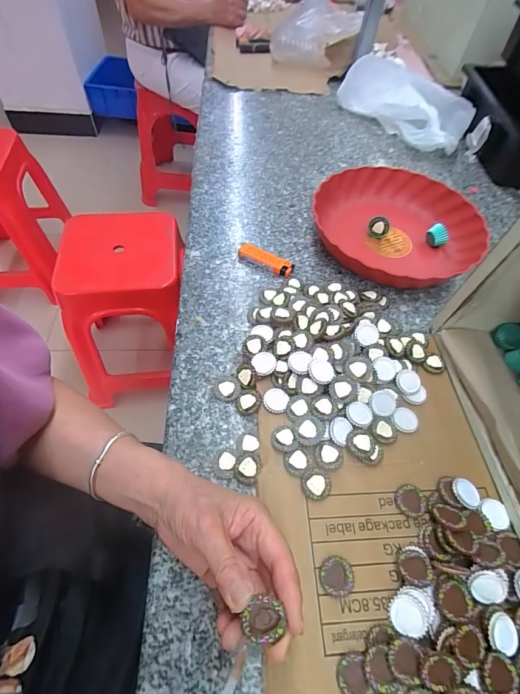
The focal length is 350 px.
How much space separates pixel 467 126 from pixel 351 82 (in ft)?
0.825

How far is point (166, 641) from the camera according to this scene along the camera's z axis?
0.887ft

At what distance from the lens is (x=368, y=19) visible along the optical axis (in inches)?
29.07

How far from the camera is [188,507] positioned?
0.253 meters

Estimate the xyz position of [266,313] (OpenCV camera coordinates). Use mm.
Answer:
(9, -41, 433)

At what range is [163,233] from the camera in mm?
866

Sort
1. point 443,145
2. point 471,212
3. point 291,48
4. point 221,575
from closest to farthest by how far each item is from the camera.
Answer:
1. point 221,575
2. point 471,212
3. point 443,145
4. point 291,48

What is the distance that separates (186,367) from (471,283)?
32.0 centimetres

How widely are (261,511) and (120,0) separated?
1497 millimetres

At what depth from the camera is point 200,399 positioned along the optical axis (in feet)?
1.258

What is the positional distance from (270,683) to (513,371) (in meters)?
0.393

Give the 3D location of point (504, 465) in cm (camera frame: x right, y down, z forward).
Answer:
(22.9, 11.1, 33.1)

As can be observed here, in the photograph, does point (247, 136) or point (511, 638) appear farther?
point (247, 136)

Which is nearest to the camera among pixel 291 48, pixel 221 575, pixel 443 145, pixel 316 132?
pixel 221 575

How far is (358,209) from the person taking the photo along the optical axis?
0.568 meters

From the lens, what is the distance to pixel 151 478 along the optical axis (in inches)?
11.53

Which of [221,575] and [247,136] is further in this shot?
[247,136]

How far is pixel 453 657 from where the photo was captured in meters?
0.249

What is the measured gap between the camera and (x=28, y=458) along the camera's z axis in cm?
31.0

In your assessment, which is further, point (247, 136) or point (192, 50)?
point (192, 50)

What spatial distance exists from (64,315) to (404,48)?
1.171 meters

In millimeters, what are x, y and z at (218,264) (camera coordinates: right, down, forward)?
(-58, -117, 500)

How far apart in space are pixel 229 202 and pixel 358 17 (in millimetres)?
621
